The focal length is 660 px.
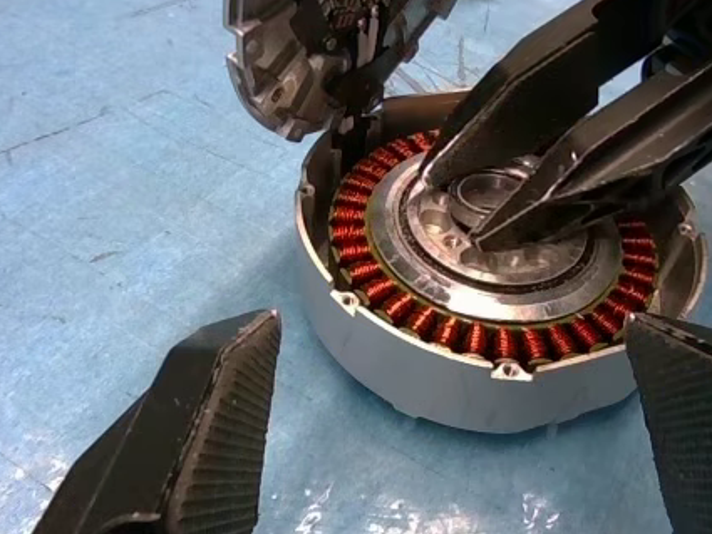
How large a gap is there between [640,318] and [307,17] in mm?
82

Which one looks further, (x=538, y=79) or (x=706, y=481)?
(x=538, y=79)

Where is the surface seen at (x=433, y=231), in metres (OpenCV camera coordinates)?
(0.017, -0.008, 0.143)

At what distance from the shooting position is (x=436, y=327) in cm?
12.9

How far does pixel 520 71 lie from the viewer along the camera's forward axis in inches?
5.59

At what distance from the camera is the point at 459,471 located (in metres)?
0.134

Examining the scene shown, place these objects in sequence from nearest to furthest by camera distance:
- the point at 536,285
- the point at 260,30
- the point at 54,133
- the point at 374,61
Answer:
the point at 260,30
the point at 536,285
the point at 374,61
the point at 54,133

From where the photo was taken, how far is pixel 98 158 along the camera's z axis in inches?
7.74

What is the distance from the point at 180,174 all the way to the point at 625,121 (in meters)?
0.123

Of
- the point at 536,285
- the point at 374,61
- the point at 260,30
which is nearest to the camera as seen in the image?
the point at 260,30

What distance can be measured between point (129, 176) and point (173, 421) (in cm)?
13.5

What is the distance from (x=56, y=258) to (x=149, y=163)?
0.042 metres

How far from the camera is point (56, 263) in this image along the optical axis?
0.168m

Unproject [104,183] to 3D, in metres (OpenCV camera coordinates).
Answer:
(-0.070, -0.023, 0.189)

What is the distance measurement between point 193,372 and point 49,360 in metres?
0.086

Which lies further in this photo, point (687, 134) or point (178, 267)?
point (178, 267)

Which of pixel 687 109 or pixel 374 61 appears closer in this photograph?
pixel 687 109

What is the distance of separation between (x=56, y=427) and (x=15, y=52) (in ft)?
0.498

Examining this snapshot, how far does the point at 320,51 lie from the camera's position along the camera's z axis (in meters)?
0.138

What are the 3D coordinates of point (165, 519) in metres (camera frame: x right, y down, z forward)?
(-0.018, 0.024, 0.062)

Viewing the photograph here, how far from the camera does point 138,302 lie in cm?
16.1

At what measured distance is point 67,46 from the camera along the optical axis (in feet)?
0.778

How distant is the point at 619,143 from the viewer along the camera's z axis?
0.127 metres
